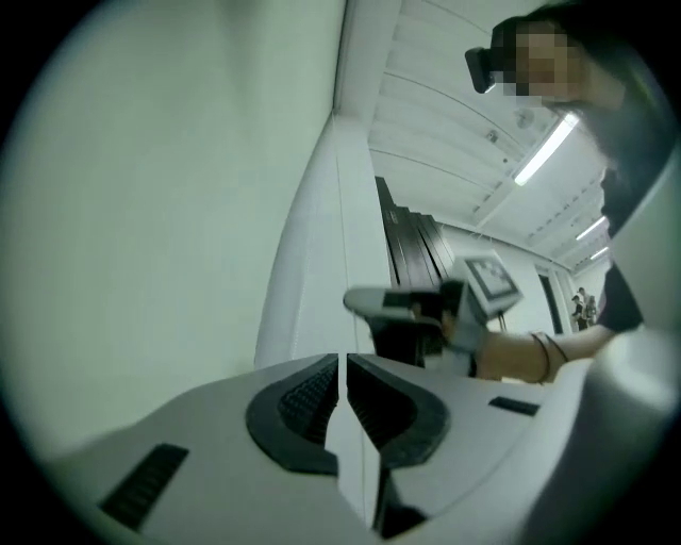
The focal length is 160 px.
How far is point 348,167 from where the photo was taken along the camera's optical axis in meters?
0.510

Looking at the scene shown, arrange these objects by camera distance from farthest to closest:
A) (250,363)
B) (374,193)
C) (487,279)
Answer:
(374,193)
(250,363)
(487,279)

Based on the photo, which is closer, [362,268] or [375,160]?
[362,268]

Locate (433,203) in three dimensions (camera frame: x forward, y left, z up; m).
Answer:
(1.886, -1.226, 0.928)

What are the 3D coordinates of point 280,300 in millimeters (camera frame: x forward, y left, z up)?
(286, 115, -52)

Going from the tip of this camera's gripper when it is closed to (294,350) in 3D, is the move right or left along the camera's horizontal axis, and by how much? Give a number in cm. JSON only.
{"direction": "left", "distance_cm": 9.0}

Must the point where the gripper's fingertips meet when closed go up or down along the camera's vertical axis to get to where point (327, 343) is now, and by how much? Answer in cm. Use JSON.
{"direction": "down", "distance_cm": 7.0}

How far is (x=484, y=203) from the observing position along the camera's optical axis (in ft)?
5.600

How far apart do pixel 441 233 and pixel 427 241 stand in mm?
123

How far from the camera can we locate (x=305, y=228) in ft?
1.201

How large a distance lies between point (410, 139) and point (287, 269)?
174.2 cm

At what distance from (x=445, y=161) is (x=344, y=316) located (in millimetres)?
1999

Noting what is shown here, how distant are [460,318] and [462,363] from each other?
0.045 metres

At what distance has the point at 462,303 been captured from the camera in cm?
12.0

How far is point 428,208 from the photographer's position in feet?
6.430

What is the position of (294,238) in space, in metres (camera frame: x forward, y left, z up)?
(0.349, 0.108, 0.077)

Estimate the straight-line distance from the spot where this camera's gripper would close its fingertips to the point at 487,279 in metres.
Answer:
0.144

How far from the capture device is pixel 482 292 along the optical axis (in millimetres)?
120

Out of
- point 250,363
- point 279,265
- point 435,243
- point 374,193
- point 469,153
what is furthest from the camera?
point 469,153

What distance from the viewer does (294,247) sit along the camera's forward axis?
339 mm

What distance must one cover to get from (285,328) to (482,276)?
0.291 metres

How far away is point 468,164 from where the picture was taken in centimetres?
130.5

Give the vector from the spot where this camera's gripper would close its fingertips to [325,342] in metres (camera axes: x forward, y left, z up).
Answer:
(0.156, 0.038, -0.068)

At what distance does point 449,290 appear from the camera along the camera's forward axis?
0.447 ft

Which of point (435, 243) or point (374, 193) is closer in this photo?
point (374, 193)

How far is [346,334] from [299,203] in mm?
342

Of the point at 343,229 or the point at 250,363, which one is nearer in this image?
the point at 250,363
